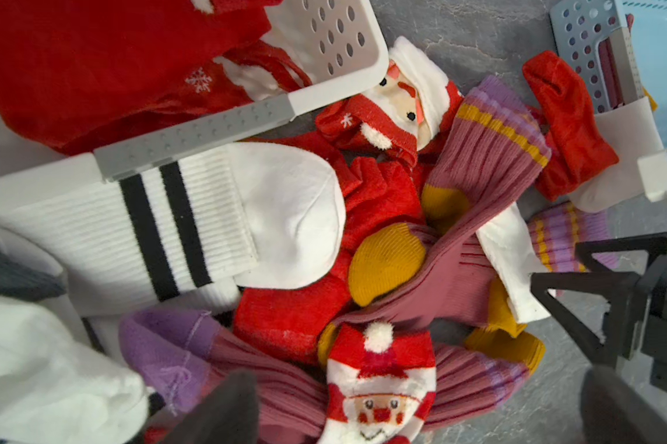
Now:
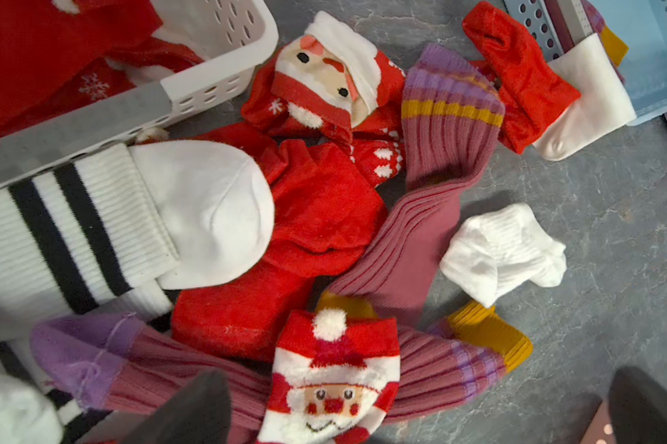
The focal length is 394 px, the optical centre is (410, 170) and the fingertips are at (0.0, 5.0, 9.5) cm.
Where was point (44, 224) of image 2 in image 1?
[142, 209]
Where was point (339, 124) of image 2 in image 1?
[405, 148]
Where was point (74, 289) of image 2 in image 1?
[161, 276]
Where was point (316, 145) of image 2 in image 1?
[380, 162]
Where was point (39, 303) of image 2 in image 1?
[129, 286]
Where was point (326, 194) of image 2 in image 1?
[386, 209]
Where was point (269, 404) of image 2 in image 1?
[329, 412]
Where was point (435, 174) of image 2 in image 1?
[481, 200]
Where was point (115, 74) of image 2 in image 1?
[216, 68]
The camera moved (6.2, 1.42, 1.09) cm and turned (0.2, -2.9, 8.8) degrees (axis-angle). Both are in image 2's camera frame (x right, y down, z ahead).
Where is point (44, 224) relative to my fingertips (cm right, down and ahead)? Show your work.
Same point in image 1: (142, 209)
Lens distortion: small
Without the rotation = (142, 209) rotated by (-0.2, 2.9, -8.8) degrees = (179, 247)
Disparity in x = 179 - 44 = 135 px
Pixels from centre = 179 - 410 = -231 px
Depth = (focal length * move right - pixels from centre * move ahead) / disparity = (394 * 6.2 - (-231) * 1.09) / 135 = (2442.8 - (-251.79)) / 135 = 2694.59 / 135 = 20.0 cm
Right of the camera: about -18.7 cm
Down from the camera: about 2.6 cm
Offset = (right, down, depth) - fingertips = (-18.7, 2.6, 20.0) - (0.0, 5.0, 9.5) = (-18.7, -2.4, 10.5) cm
Is that point where the fingertips would close? no
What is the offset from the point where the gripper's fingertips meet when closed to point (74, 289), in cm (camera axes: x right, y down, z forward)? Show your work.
Same point in image 1: (161, 276)
Lens distortion: small
Without the rotation = (161, 276) rotated by (-0.2, 2.9, -8.8) degrees = (206, 309)
Disparity in x = 206 - 74 = 132 px
Pixels from centre = 206 - 410 = -204 px
Depth = (focal length * move right - pixels from centre * move ahead) / disparity = (394 * 6.2 - (-204) * 1.09) / 132 = (2442.8 - (-222.36)) / 132 = 2665.16 / 132 = 20.2 cm
Right of the camera: about -17.3 cm
Down from the camera: about 5.7 cm
Offset = (right, down, depth) - fingertips = (-17.3, 5.7, 20.2) - (0.0, 5.0, 9.5) = (-17.3, 0.7, 10.7) cm
Is that point where the fingertips would close? no
